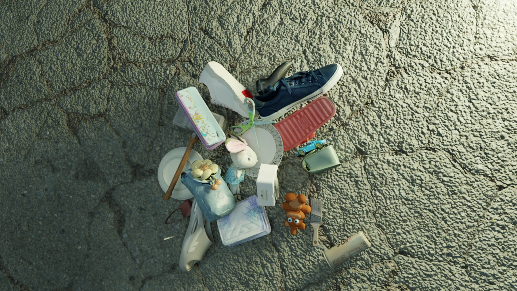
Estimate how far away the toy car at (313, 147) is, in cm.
116.4
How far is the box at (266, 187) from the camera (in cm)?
114.5
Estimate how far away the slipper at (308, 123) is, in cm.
117.0
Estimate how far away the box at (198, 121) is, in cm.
116.4
